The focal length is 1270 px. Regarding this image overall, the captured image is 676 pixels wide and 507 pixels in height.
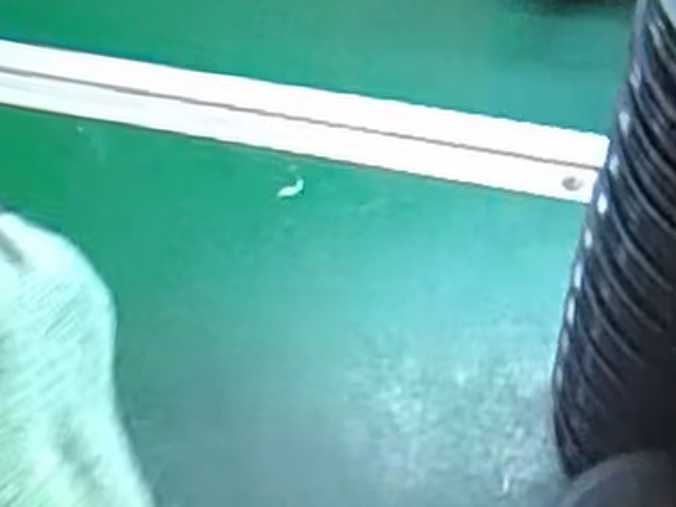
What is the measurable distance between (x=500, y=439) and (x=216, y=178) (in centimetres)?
19.7

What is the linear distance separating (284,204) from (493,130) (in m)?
0.108

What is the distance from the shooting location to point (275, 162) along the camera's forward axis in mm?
622

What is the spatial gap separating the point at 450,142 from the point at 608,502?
263mm

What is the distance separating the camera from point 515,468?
49.7cm

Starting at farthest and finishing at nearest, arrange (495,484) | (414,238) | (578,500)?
(414,238), (495,484), (578,500)

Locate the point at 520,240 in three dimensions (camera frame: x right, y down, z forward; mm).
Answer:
(83, -6, 576)

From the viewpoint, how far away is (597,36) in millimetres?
665

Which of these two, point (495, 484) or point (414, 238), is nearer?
point (495, 484)

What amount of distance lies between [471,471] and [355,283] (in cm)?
11.7

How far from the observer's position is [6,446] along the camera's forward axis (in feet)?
0.424

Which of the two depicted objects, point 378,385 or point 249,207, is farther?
point 249,207

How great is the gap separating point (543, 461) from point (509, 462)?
0.044ft

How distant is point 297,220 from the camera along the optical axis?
60.1 centimetres

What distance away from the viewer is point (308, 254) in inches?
23.23

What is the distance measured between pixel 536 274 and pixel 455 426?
0.086 meters

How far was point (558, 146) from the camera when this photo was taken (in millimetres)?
607

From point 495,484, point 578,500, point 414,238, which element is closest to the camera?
point 578,500

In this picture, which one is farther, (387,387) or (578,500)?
(387,387)

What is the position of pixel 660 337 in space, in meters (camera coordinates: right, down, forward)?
(0.103, 0.027, 0.400)

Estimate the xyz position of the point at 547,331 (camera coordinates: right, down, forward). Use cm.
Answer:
(8.9, 3.3, 53.6)

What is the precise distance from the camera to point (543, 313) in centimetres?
54.2

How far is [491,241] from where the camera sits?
22.82 inches
